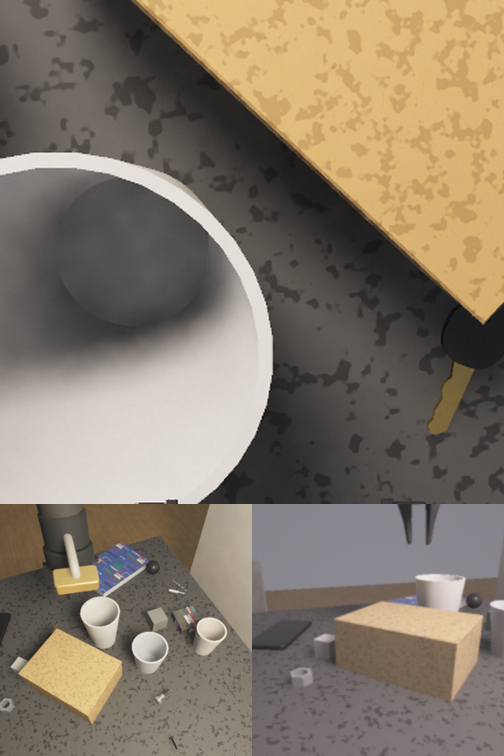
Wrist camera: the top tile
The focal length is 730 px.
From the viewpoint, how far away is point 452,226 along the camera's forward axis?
0.622 feet

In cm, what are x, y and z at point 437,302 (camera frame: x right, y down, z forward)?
(6.9, 1.8, 27.0)

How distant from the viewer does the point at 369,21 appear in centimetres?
17.9

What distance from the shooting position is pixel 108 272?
0.260 m

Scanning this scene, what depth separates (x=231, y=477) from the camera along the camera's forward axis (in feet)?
0.924

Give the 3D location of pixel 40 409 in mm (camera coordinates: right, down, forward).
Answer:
(-57, 43, 200)

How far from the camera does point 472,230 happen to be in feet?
0.624

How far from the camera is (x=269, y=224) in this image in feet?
0.861

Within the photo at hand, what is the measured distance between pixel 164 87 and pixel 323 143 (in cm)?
8.8

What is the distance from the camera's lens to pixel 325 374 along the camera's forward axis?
275 mm

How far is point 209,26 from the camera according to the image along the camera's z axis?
178 millimetres

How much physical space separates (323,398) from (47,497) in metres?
0.130

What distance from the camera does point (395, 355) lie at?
27.4 centimetres

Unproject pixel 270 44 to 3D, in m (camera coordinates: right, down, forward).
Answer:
(0.005, -0.051, 0.179)
